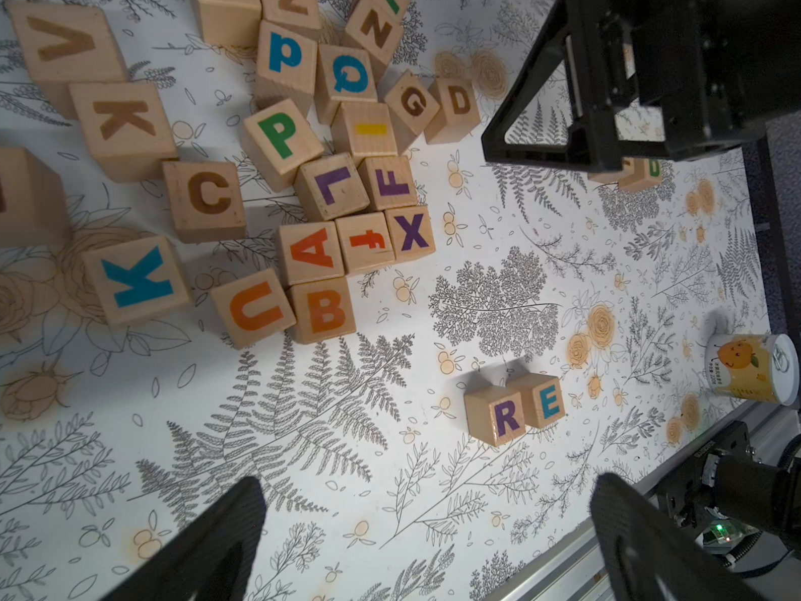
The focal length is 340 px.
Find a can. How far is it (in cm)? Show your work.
Location: (753, 373)
Edges: (751, 399), (752, 335)
Span in pixels = sqrt((752 - 751)^2 + (399 - 335)^2) = 64 px
True span ≈ 7.0 cm
Distance = focal length * true span / span in pixels = 340 * 7.0 / 64 = 37.2 cm
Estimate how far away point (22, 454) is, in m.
0.15
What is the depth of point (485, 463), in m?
0.26
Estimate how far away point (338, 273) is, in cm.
18.7
